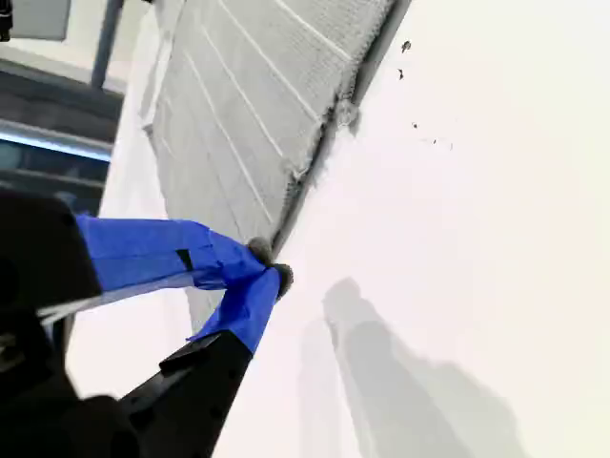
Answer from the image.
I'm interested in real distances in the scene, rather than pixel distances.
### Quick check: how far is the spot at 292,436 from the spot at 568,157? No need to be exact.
5 inches

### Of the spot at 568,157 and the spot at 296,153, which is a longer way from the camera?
The spot at 296,153

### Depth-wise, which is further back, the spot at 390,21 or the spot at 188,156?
The spot at 188,156

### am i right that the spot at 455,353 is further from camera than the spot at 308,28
No

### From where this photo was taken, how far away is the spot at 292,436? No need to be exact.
7 inches

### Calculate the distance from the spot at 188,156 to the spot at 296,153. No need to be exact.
7 inches

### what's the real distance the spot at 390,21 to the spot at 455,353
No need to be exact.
4 inches

